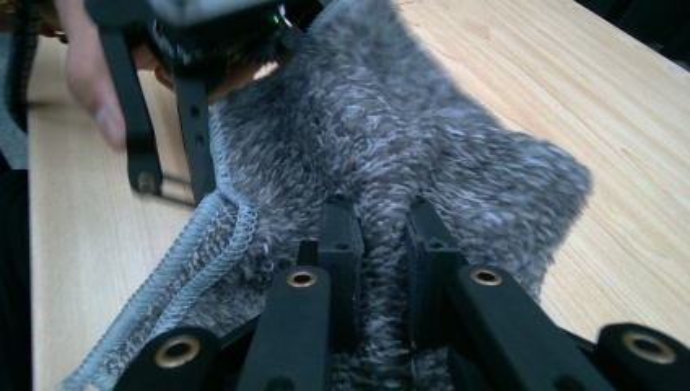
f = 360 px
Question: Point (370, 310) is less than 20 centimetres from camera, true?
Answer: yes

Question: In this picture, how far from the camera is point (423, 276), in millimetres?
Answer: The camera is 75 millimetres from point (423, 276).

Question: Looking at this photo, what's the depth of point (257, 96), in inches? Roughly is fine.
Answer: That's 5 inches.

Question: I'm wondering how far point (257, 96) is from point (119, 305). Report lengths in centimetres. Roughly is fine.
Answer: My estimate is 14 centimetres.

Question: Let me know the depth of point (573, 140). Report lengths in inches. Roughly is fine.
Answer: Somewhere near 12 inches.

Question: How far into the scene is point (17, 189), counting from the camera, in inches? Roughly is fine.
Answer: Close to 12 inches.

